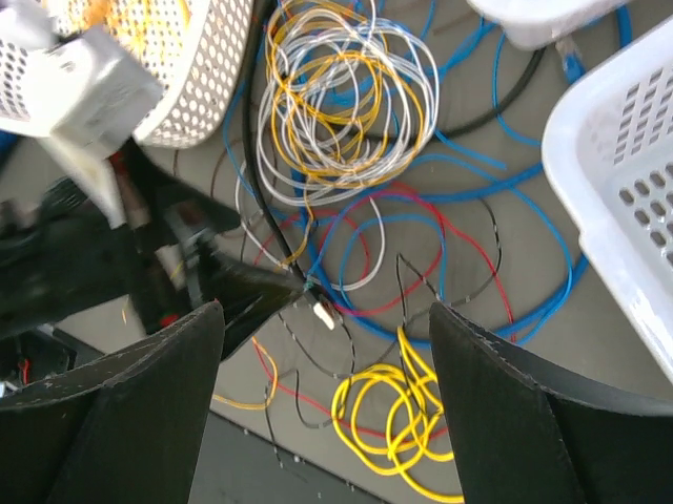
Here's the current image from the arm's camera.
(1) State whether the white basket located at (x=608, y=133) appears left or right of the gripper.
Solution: right
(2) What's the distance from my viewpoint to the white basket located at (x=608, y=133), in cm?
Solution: roughly 20.9 cm
